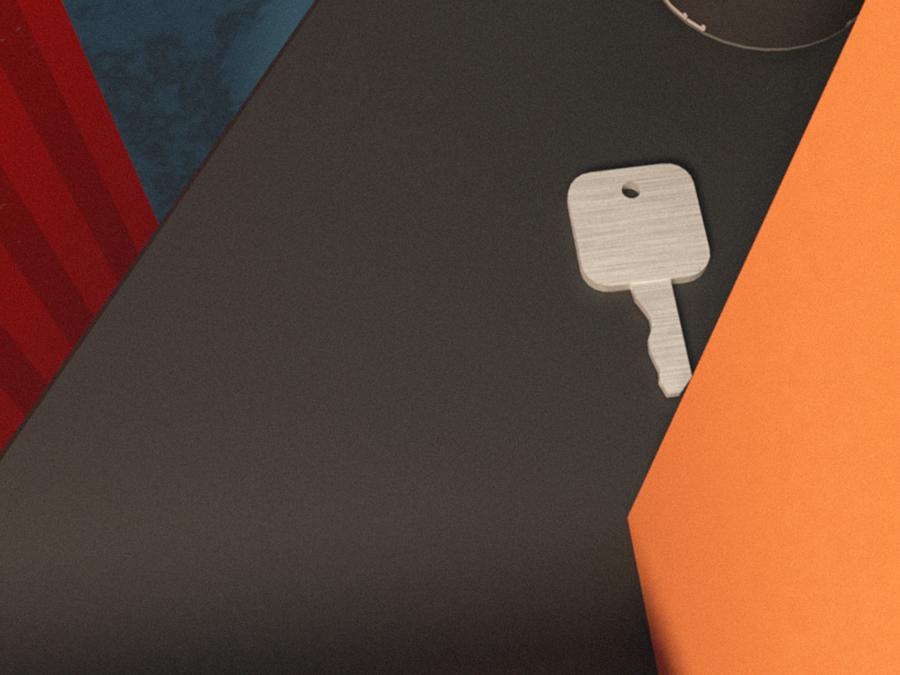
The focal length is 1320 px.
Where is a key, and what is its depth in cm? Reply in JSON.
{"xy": [643, 250], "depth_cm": 26.9}
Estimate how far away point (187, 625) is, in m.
0.242
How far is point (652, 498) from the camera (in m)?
0.223
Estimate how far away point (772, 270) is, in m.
0.140
